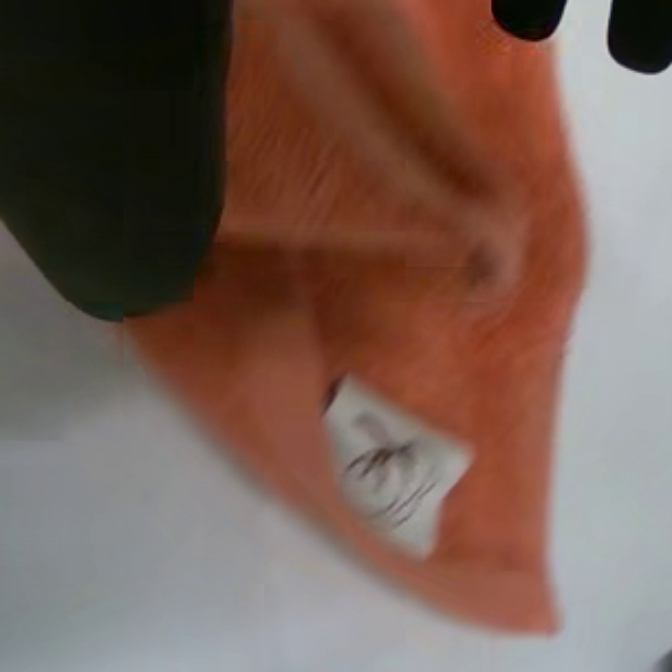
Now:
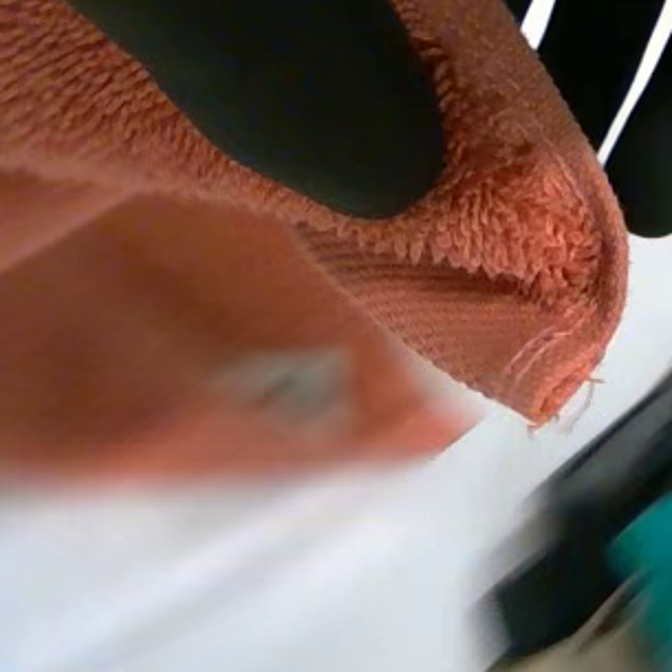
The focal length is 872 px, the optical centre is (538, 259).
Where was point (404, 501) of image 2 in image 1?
[533, 638]
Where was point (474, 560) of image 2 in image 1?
out of view
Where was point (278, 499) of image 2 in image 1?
[416, 602]
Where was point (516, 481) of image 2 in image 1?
[643, 645]
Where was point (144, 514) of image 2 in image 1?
[288, 583]
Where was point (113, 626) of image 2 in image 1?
out of view
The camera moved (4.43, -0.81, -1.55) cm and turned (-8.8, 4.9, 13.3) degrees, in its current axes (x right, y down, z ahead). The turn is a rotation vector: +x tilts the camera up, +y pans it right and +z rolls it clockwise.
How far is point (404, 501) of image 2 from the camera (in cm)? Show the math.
Match in image 1: (533, 638)
Lens distortion: small
Without the rotation = (533, 638) rotated by (8.8, -4.9, -13.3) degrees = (529, 489)
Disparity in x = 529 - 404 = 125 px
Pixels from centre = 529 - 538 = -9 px
Depth = (focal length · move right - pixels from centre · move ahead) / disparity = (872 · 4.43 - (-9) · (-1.55)) / 125 = (3862.96 - 13.95) / 125 = 3849.01 / 125 = 30.8 cm
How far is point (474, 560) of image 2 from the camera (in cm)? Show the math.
Match in image 1: out of view, so can't triangulate
Depth by eye ≈ 32.1 cm
